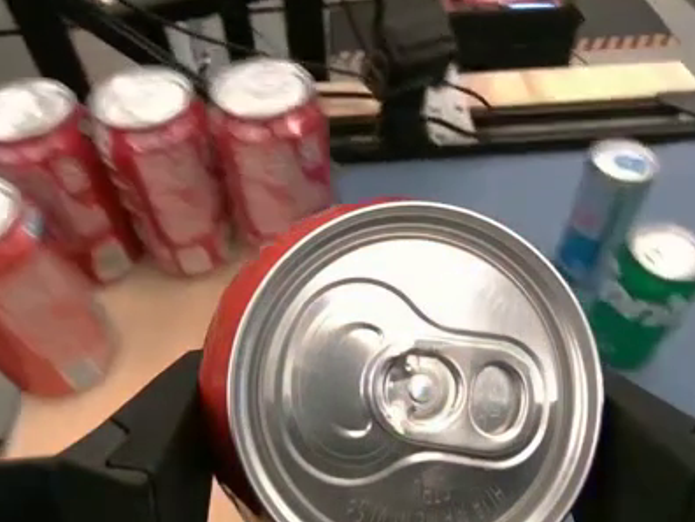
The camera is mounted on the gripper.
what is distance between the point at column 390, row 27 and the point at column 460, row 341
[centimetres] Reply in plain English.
Somewhere around 56.2 centimetres.
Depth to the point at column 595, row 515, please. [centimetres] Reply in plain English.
8.3 centimetres.
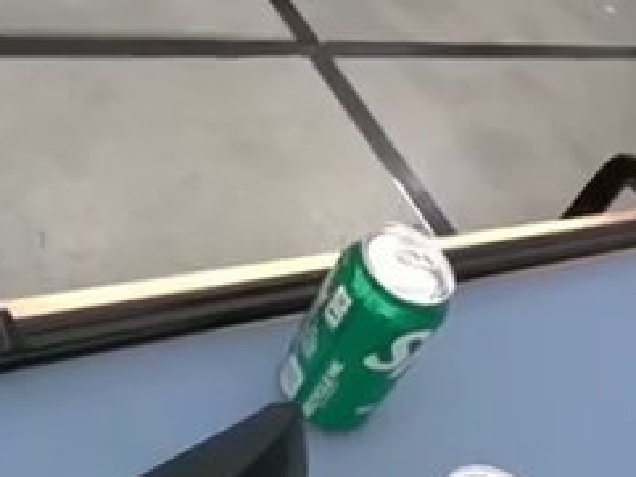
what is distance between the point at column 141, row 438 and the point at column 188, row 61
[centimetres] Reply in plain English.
Somewhere around 164.1 centimetres.
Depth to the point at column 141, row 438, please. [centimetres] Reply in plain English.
48.6 centimetres.
